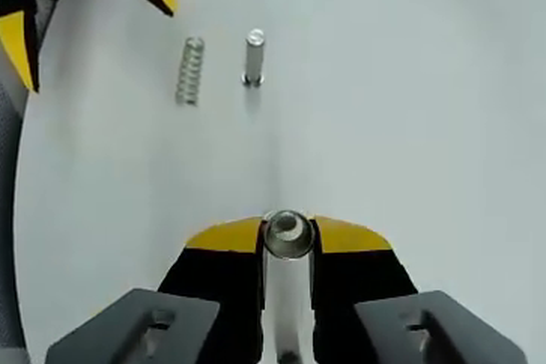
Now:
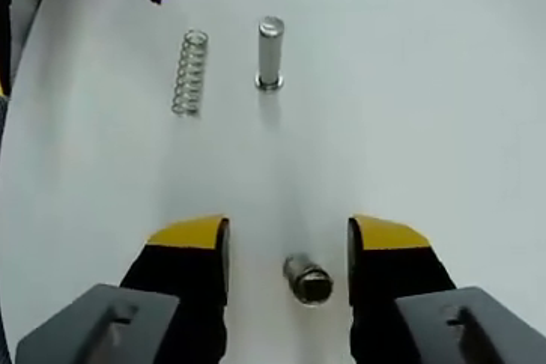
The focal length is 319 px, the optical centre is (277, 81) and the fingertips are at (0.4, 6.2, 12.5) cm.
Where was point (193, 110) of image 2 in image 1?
[192, 100]
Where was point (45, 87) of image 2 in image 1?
[64, 85]
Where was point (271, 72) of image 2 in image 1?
[255, 73]
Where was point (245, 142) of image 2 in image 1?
[234, 128]
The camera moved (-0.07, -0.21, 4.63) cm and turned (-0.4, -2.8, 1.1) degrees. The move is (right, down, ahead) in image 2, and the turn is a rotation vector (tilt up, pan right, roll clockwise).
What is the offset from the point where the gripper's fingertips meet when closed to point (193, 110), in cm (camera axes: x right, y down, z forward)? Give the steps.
Match in image 1: (192, 100)
Lens distortion: too large to triangulate
Depth: about 18.4 cm
Right of the camera = (x - centre x) * depth / focal length = (193 - 277) * 18.4 / 319 = -4.8 cm
Down from the camera = (y - centre y) * depth / focal length = (110 - 81) * 18.4 / 319 = 1.7 cm
From the fingertips = (right, down, depth) - fingertips = (-4.8, 1.7, 18.4) - (0.4, 6.2, 12.5) = (-5.2, -4.5, 5.9) cm
Between the fingers? no
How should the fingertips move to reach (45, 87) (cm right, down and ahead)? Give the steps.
Match in image 1: (64, 85)
Lens distortion: too large to triangulate
Depth: about 18.7 cm
Right of the camera: about -16.8 cm
Down from the camera: about 0.5 cm
From the fingertips = (right, down, depth) - fingertips = (-16.8, 0.5, 18.7) - (0.4, 6.2, 12.5) = (-17.2, -5.7, 6.2) cm
Between the fingers? no
